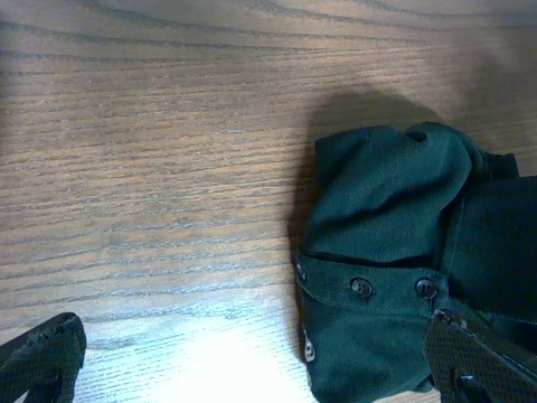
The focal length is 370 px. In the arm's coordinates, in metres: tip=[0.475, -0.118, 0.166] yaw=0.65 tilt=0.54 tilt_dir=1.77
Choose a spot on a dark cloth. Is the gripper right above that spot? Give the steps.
Dark cloth: pixel (440, 230)
Where the gripper would land: (192, 254)
Error right in the picture ≈ 0.151 m
Error up in the picture ≈ 0.021 m
Picture right, in the arm's axes = (cos(yaw), sin(yaw)) = (cos(0.65), sin(0.65)) = (0.796, 0.605)
Picture up, in the arm's axes = (-sin(yaw), cos(yaw)) = (-0.605, 0.796)
Move = error right × picture right + error up × picture up = 0.151 × (0.796, 0.605) + 0.021 × (-0.605, 0.796) = (0.107, 0.108) m
Target = tip + move = (0.475, -0.118) + (0.107, 0.108) = (0.582, -0.010) m
Length of the move = √(0.107² + 0.108²) = 0.152 m
Lined up (within 0.02 m)? 0.152 ≥ 0.02, so no
